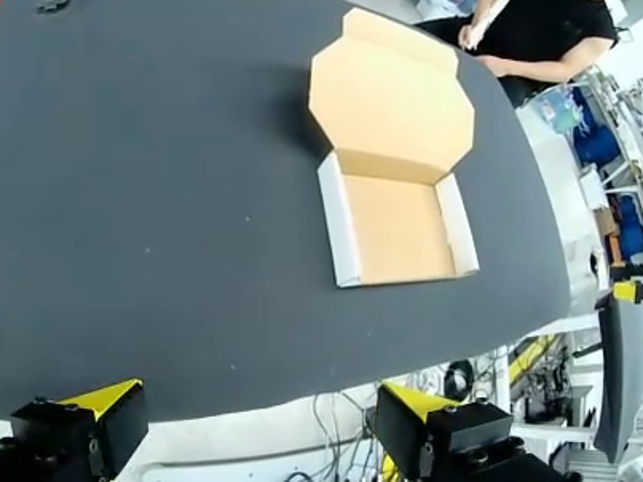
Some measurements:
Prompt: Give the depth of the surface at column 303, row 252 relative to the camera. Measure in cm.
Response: 35.2 centimetres.

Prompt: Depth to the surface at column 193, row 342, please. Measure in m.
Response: 0.277 metres.

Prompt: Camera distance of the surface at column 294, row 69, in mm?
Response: 439 millimetres.

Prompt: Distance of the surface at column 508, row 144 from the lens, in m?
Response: 0.655 metres.

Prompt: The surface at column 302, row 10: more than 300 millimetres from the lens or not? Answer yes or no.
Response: Yes.

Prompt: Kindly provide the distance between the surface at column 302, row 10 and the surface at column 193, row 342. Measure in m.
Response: 0.566 metres.

